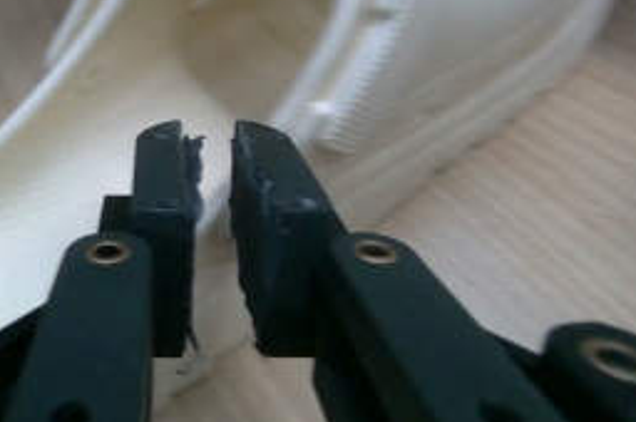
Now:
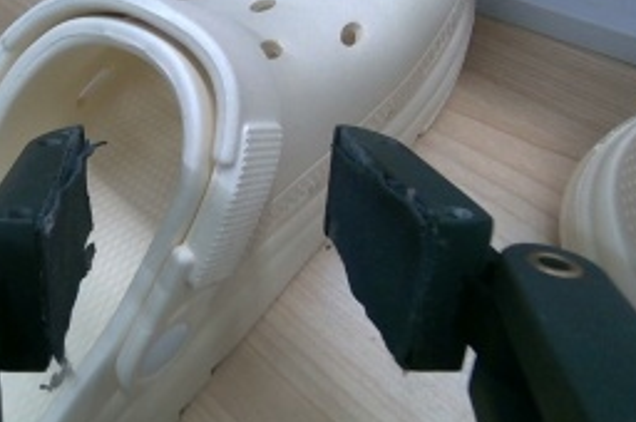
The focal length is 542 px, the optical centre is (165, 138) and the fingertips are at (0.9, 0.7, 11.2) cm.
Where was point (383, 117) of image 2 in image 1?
[512, 56]
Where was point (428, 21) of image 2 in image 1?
out of view
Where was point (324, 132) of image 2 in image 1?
[462, 40]
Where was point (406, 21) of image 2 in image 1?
out of view
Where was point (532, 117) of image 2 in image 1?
out of view
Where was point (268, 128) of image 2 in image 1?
out of view
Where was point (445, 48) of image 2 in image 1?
[584, 5]
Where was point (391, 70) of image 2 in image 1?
out of view
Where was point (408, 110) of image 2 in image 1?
[535, 61]
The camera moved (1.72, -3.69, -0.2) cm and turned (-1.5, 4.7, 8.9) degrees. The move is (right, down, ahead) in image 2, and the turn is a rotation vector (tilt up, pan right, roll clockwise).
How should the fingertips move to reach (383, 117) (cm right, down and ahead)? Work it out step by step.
In image 1: (512, 56)
Lens distortion: small
Without the rotation = (512, 56) rotated by (1.5, -4.7, -8.9) degrees = (437, -2)
Shift in y = -2 - 117 = -119 px
Pixels from centre = -2 - 138 = -140 px
Depth = (focal length * move down - pixels from centre * move ahead) / shift = (542 * (-3.69) - (-140) * (-0.2)) / (-119) = (-1999.98 - 28) / (-119) = -2027.98 / (-119) = 17.0 cm
Right of the camera = (x - centre x) * depth / focal length = (383 - 165) * 17.0 / 542 = 6.8 cm
Down from the camera = (y - centre y) * depth / focal length = (117 - 138) * 17.0 / 542 = -0.7 cm
Offset = (right, down, depth) - fingertips = (6.8, -0.7, 17.0) - (0.9, 0.7, 11.2) = (5.9, -1.4, 5.8) cm
Between the fingers? no
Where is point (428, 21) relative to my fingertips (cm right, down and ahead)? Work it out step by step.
In image 1: out of view, so can't triangulate
Depth ≈ 15.8 cm
Right of the camera = (x - centre x) * depth / focal length = (428 - 165) * 15.8 / 542 = 7.7 cm
Down from the camera = (y - centre y) * depth / focal length = (21 - 138) * 15.8 / 542 = -3.4 cm
Offset = (right, down, depth) - fingertips = (7.7, -3.4, 15.8) - (0.9, 0.7, 11.2) = (6.8, -4.1, 4.6) cm
Between the fingers? no
